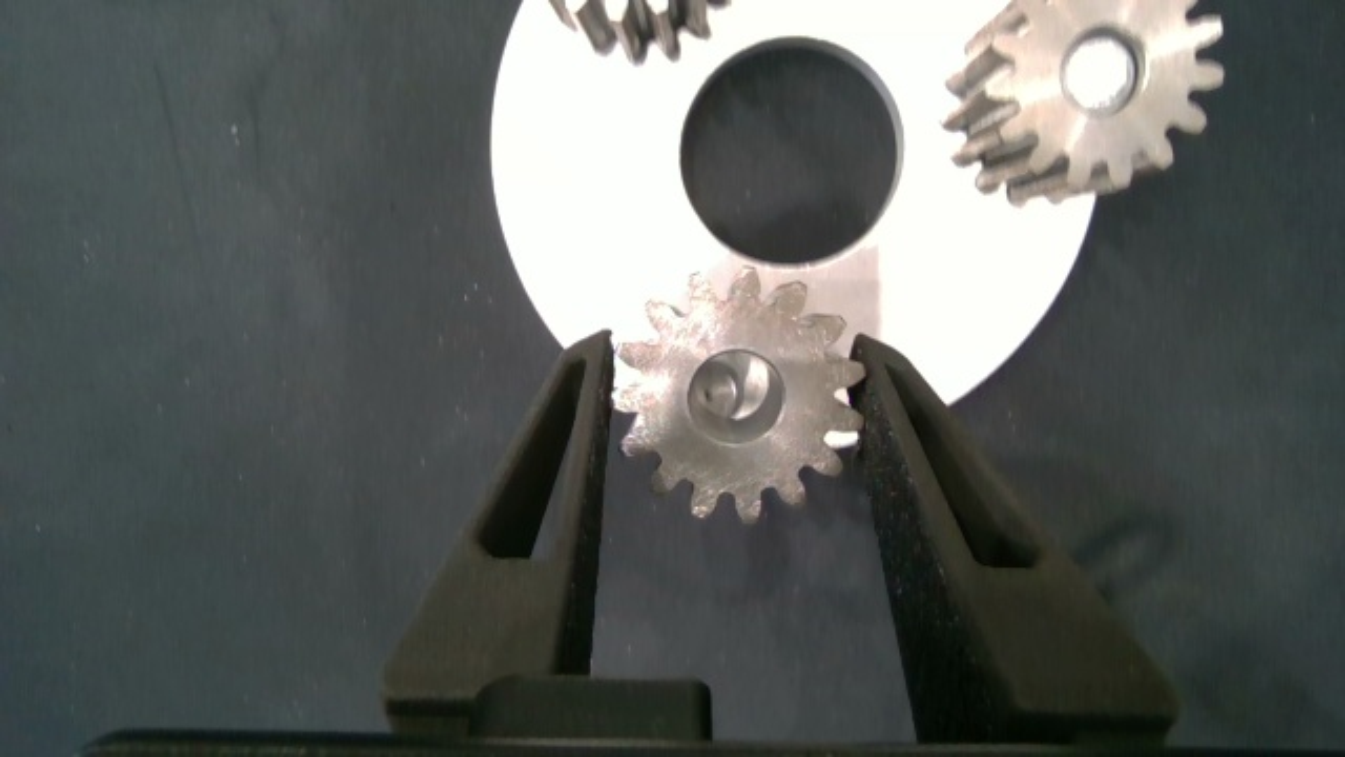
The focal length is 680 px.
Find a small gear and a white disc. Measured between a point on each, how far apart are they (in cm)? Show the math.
Small gear: at (736, 406), depth ≈ 12.1 cm
White disc: at (946, 282), depth ≈ 15.5 cm
Difference in the image plane ≈ 5.8 cm
Depth difference = 15.5 − 12.1 = 3.4 cm
Straight-line distance = √(difference in the image plane² + depth difference²) = √(5.8² + 3.4²) = 6.7 cm
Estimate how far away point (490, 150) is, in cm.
16.1
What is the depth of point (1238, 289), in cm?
16.1
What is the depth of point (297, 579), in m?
0.184
